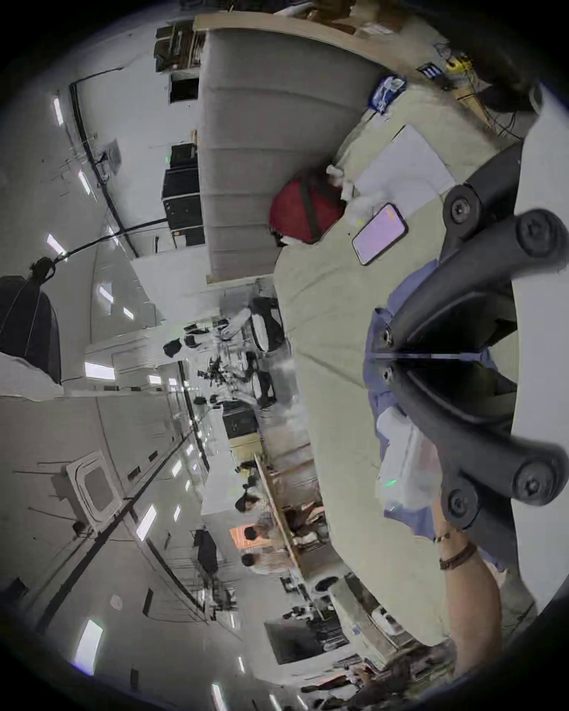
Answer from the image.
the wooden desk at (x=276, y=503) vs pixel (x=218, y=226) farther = wooden desk at (x=276, y=503)
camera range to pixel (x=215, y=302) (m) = 3.56
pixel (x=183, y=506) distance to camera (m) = 5.97
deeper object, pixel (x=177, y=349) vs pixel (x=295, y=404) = pixel (x=295, y=404)
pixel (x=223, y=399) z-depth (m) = 3.79
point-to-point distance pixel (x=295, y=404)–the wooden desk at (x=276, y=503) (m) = 1.45
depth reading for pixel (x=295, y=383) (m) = 2.78
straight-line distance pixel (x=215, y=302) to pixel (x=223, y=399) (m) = 1.80
